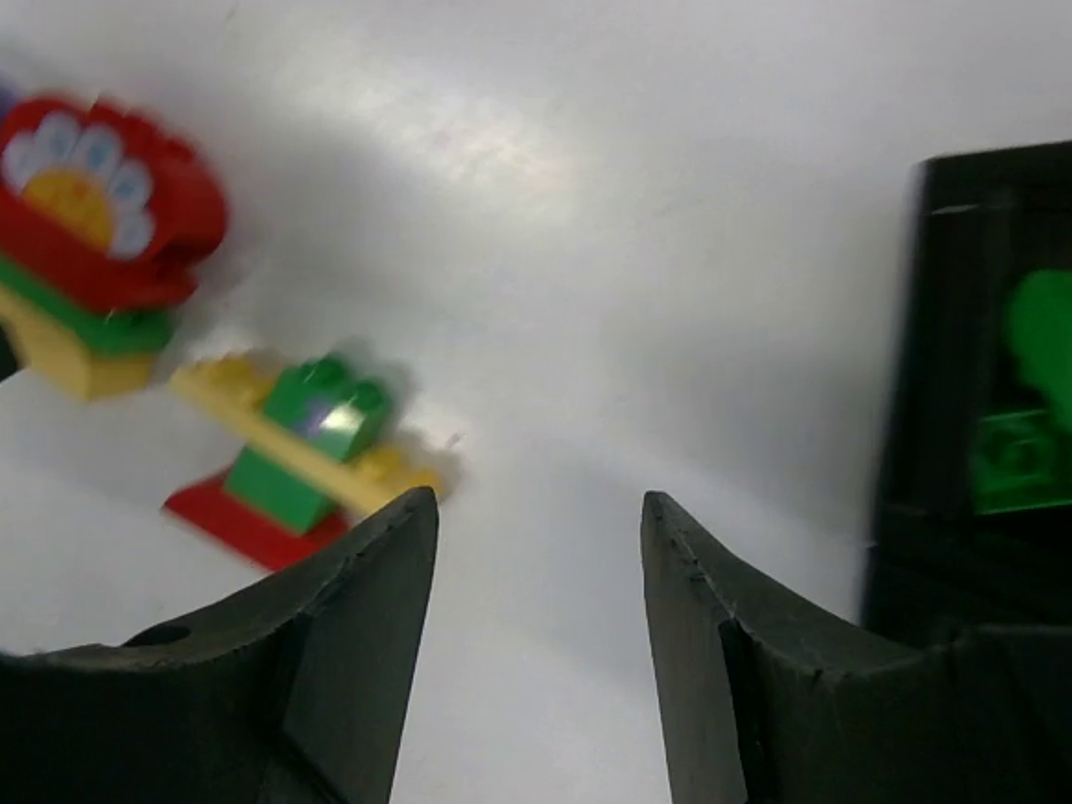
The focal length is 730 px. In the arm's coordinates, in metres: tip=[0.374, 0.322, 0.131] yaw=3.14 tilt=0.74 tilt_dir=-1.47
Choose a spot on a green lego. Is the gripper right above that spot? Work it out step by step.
Green lego: pixel (1030, 465)
Where the gripper would land: (581, 425)
Offset right in the image ≈ 0.142 m
Offset up in the image ≈ -0.008 m
Image right, in the arm's axes = (cos(yaw), sin(yaw)) = (cos(3.14), sin(3.14)) = (-1.000, 0.002)
Image up, in the arm's axes = (-sin(yaw), cos(yaw)) = (-0.002, -1.000)
Move = offset right × image right + offset up × image up = 0.142 × (-1.000, 0.002) + (-0.008) × (-0.002, -1.000) = (-0.142, 0.008) m
Target = tip + move = (0.374, 0.322) + (-0.142, 0.008) = (0.232, 0.330) m
Distance to move = √((-0.142)² + 0.008²) = 0.142 m
Lined up (within 0.02 m)? 0.142 ≥ 0.02, so no
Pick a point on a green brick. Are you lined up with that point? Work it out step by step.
Green brick: pixel (119, 332)
Where the gripper would land: (581, 425)
Offset right in the image ≈ -0.151 m
Offset up in the image ≈ 0.034 m
Image right, in the arm's axes = (cos(yaw), sin(yaw)) = (cos(3.14), sin(3.14)) = (-1.000, 0.002)
Image up, in the arm's axes = (-sin(yaw), cos(yaw)) = (-0.002, -1.000)
Move = offset right × image right + offset up × image up = -0.151 × (-1.000, 0.002) + 0.034 × (-0.002, -1.000) = (0.151, -0.034) m
Target = tip + move = (0.374, 0.322) + (0.151, -0.034) = (0.525, 0.288) m
Distance to move = √(0.151² + (-0.034)²) = 0.155 m
Lined up (within 0.02 m)? 0.155 ≥ 0.02, so no
